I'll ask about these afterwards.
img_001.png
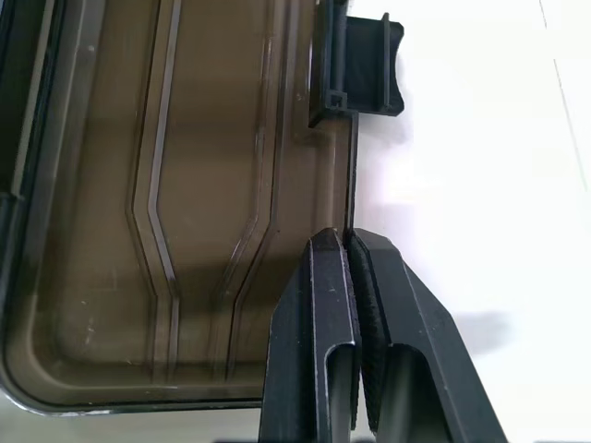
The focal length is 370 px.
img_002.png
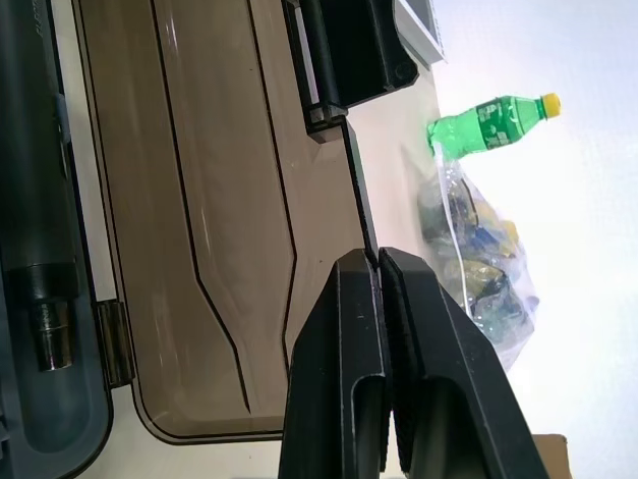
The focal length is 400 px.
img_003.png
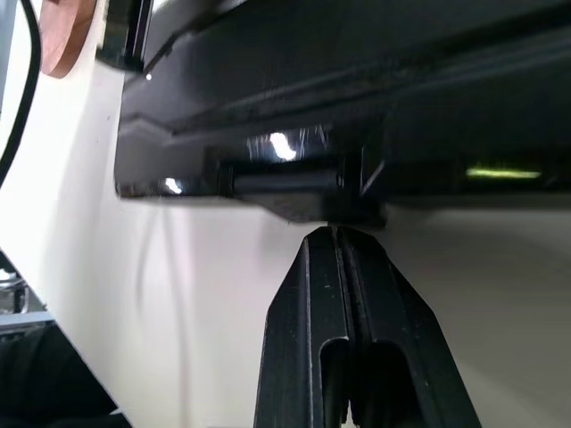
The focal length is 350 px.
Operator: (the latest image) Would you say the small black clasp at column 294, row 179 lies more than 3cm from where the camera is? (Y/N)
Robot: Y
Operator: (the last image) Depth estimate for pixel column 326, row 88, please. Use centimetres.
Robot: 6.9cm
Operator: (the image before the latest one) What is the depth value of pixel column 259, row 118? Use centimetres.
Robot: 12.3cm
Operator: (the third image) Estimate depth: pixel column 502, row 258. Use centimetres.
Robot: 7.5cm
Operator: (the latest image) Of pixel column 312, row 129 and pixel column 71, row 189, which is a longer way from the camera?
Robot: Pixel column 71, row 189
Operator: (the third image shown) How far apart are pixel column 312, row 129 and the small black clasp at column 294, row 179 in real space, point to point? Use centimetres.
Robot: 1.1cm
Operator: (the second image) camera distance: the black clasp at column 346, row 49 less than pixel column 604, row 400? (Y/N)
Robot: Y
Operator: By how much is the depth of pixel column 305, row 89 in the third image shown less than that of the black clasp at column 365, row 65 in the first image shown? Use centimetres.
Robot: 3.7cm
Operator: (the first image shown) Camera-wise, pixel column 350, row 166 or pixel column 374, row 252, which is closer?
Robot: Pixel column 374, row 252
